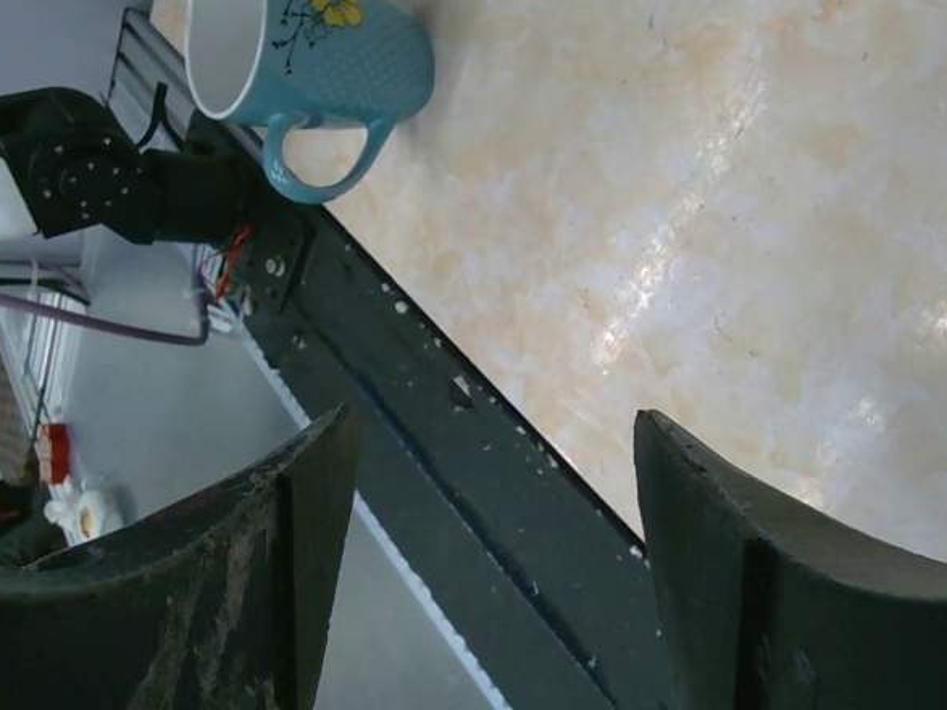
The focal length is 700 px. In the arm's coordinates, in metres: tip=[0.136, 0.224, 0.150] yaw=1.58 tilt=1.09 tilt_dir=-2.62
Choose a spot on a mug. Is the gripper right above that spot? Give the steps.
Mug: pixel (305, 52)
Where the gripper would land: (765, 390)
Error right in the image ≈ -0.166 m
Error up in the image ≈ 0.143 m
Image right, in the arm's axes = (cos(yaw), sin(yaw)) = (cos(1.58), sin(1.58)) = (-0.009, 1.000)
Image up, in the arm's axes = (-sin(yaw), cos(yaw)) = (-1.000, -0.009)
Move = error right × image right + error up × image up = -0.166 × (-0.009, 1.000) + 0.143 × (-1.000, -0.009) = (-0.142, -0.167) m
Goal = tip + move = (0.136, 0.224) + (-0.142, -0.167) = (-0.006, 0.057) m
Distance to move = √((-0.142)² + (-0.167)²) = 0.219 m
Lined up (within 0.02 m)? 0.219 ≥ 0.02, so no
